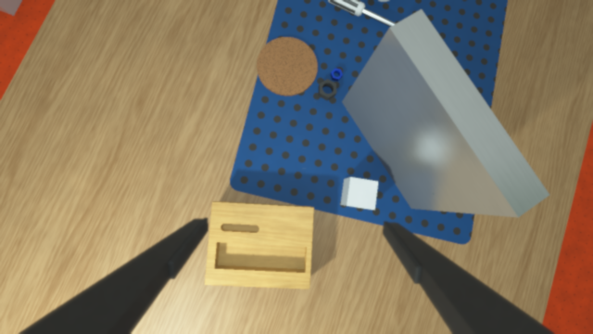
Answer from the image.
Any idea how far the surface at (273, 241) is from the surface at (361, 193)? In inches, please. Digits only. 5.3
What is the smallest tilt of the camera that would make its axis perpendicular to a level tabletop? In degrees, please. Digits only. 7
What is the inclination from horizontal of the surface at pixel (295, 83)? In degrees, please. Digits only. 0
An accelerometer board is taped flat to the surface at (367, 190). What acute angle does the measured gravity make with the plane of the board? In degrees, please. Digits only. 90
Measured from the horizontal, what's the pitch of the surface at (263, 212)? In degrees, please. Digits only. 0
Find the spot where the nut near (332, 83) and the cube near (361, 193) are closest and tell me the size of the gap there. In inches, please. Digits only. 4.9
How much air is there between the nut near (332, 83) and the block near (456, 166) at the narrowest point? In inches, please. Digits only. 0.6
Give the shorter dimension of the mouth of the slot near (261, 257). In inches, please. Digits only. 1.3
